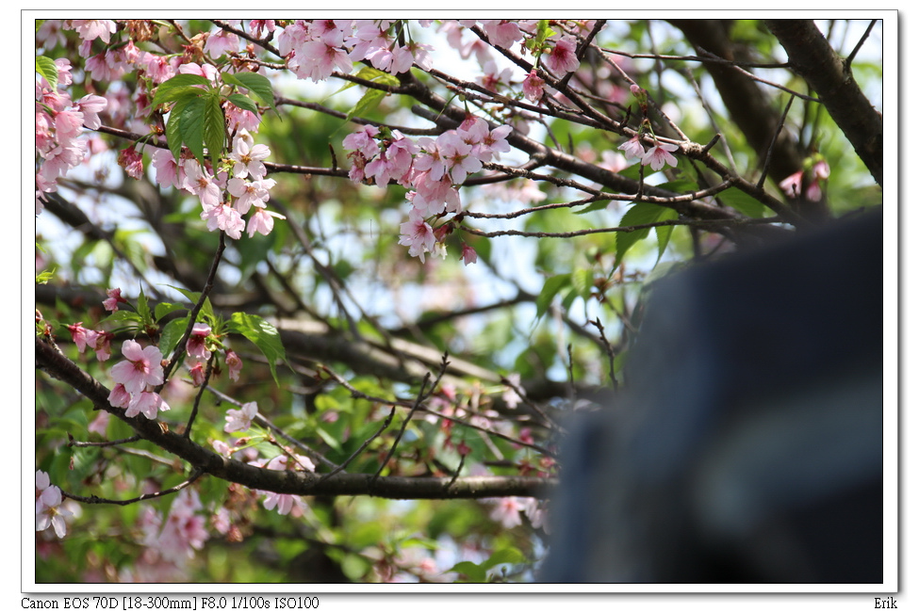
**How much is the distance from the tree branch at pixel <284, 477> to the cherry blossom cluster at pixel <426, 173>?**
12.2 inches

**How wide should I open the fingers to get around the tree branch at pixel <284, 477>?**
0.8 inches

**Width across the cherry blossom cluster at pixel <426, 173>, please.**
4.9 inches

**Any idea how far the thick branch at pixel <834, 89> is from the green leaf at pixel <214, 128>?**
20.4 inches

